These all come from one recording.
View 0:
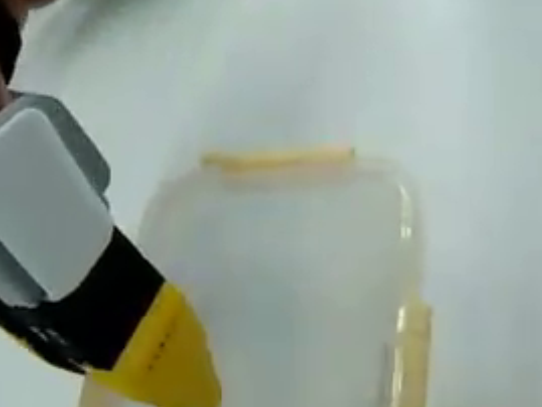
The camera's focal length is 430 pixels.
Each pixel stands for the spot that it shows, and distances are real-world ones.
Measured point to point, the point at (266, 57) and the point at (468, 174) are 7.0 inches apart.
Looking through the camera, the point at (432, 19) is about 11.2 inches away.
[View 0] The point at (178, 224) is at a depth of 10.1 inches.
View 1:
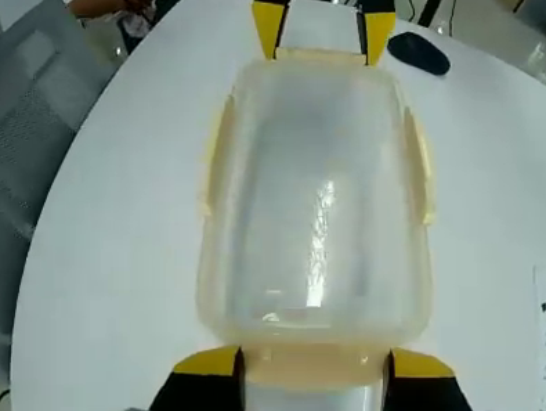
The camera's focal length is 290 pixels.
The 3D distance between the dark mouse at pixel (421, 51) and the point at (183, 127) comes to 13.8 inches.
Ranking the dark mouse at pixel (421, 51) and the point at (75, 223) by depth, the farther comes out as the dark mouse at pixel (421, 51).
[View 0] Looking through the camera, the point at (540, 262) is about 6.8 inches away.
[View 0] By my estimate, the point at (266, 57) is 12.4 inches from the camera.
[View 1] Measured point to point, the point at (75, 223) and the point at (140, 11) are 27.1 inches apart.
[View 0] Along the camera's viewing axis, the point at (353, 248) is 8.3 inches out.
